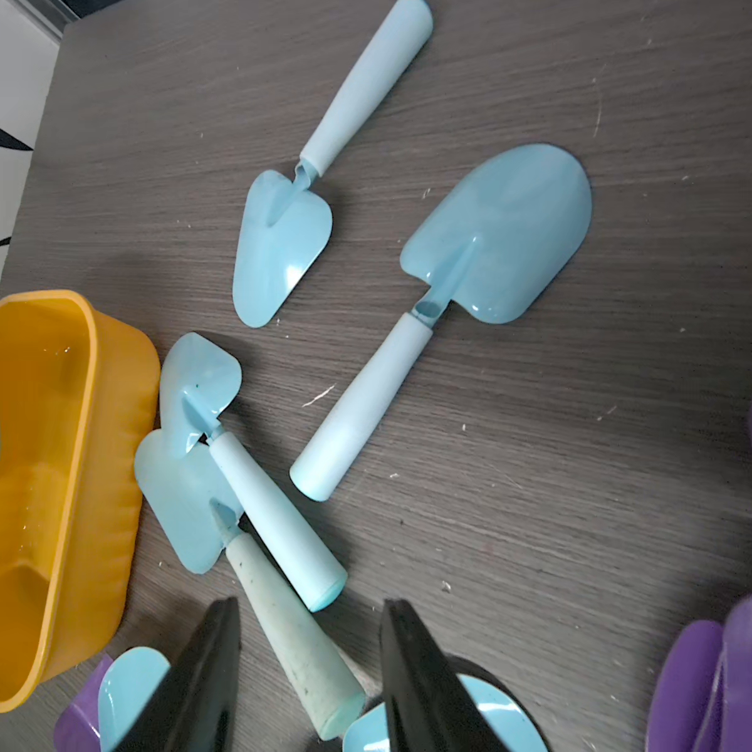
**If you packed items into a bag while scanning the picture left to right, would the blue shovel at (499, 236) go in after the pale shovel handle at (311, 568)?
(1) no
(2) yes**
(2)

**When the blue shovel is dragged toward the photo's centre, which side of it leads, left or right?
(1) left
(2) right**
(1)

